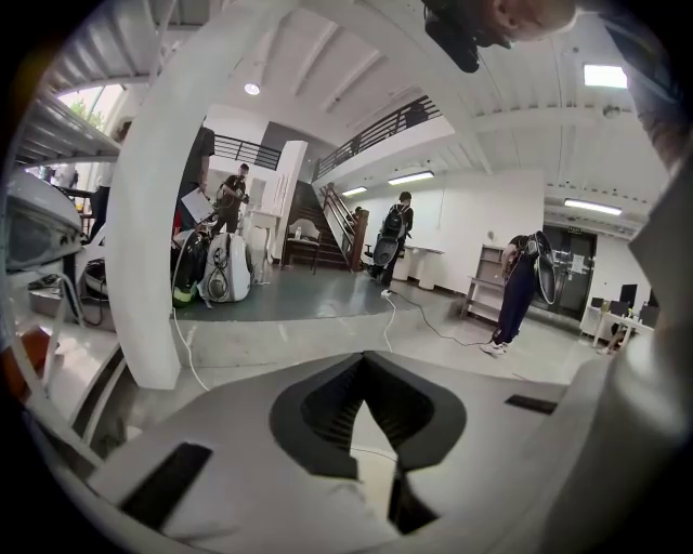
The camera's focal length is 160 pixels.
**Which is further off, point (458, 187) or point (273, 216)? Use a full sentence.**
Of point (458, 187) and point (273, 216), the more remote from the camera is point (458, 187).

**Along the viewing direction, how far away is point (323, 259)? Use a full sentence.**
From the viewpoint of this photo, point (323, 259) is 2.84 m away.

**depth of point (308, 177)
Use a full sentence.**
The depth of point (308, 177) is 5.06 m.

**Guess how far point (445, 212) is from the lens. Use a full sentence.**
The estimated depth of point (445, 212) from the camera is 2.76 m.

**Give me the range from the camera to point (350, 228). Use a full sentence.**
Point (350, 228) is at a depth of 3.19 m.

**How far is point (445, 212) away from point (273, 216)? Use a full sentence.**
A string stretched from point (445, 212) to point (273, 216) would measure 2.94 m.

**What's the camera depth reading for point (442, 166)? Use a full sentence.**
The distance from the camera to point (442, 166) comes out to 2.59 m.

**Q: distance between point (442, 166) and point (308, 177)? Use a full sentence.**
Point (308, 177) lies at a distance from point (442, 166) of about 4.30 m.

